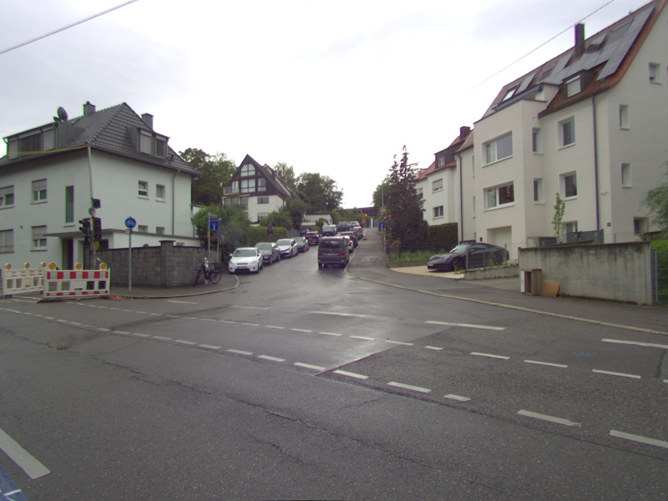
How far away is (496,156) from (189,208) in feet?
71.6

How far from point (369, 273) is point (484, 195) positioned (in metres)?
10.7

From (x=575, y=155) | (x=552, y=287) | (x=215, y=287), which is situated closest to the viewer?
(x=552, y=287)

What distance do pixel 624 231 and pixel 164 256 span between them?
2259 centimetres

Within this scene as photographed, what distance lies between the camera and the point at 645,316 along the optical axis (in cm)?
886

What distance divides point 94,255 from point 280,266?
13.9 meters

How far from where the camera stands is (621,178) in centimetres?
2240

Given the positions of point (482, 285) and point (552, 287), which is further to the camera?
point (482, 285)

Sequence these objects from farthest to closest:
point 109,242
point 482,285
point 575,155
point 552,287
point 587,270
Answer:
point 575,155
point 109,242
point 482,285
point 552,287
point 587,270

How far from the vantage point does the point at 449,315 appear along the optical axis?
31.0ft

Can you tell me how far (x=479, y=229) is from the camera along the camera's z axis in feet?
96.5

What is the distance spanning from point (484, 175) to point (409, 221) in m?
6.02

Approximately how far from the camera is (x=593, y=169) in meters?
23.1

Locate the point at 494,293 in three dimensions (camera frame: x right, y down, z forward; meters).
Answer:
(5.21, 1.36, 14.00)

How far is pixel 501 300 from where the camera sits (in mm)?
11572

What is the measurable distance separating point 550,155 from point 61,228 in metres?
29.8

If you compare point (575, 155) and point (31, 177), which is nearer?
point (575, 155)

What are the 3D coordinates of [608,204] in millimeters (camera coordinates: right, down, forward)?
(14038, -2278, 22239)

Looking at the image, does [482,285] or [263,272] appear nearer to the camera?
[482,285]

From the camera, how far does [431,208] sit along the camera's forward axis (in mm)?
47277

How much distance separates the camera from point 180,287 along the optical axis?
17437 mm

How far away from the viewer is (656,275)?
1064cm

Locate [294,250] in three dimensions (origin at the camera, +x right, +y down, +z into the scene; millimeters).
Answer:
(-3553, 14, 36975)
